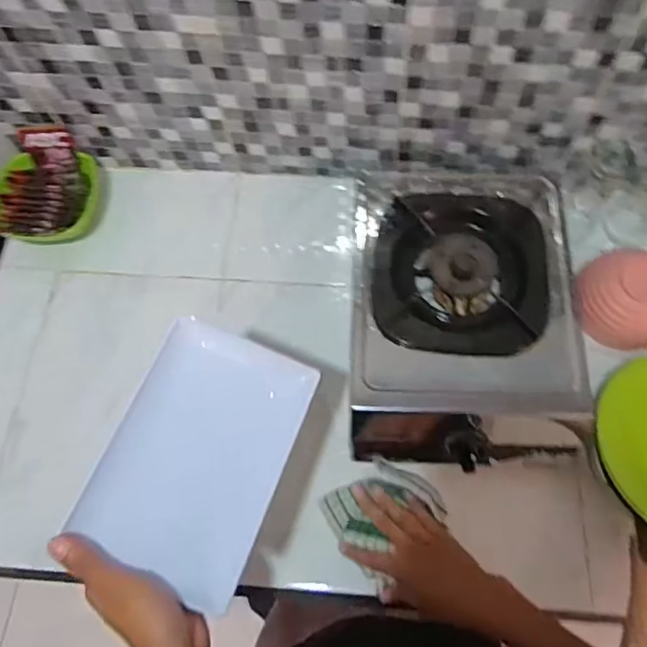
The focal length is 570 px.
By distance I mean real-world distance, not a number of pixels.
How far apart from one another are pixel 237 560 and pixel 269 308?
1.405 ft

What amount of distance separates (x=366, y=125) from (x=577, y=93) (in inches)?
10.81

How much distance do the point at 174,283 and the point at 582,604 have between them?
2.156 ft

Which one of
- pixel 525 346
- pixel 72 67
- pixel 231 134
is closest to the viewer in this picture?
pixel 525 346

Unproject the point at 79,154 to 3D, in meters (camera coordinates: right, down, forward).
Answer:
(-0.369, -0.261, 0.866)

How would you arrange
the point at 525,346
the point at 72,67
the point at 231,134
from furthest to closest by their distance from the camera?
the point at 231,134 > the point at 72,67 > the point at 525,346

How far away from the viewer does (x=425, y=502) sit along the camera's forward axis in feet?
2.282

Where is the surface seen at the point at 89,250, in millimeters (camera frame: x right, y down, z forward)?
(-355, -117, 879)

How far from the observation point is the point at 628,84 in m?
0.659

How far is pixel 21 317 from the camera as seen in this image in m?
0.827

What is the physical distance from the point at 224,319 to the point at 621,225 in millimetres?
607

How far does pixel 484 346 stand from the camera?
66.9 cm

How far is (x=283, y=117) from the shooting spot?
2.540ft

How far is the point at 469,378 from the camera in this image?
661mm

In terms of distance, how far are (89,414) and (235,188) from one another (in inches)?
15.28

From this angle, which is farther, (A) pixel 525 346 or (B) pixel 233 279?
(B) pixel 233 279

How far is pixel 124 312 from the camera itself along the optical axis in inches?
31.67

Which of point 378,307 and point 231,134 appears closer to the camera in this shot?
point 378,307

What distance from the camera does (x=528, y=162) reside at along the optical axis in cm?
80.2

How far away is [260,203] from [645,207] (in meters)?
0.575

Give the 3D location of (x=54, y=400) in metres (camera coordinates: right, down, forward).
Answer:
(-0.361, 0.098, 0.792)

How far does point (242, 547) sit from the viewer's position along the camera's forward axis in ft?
1.589

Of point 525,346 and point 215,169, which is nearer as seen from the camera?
point 525,346
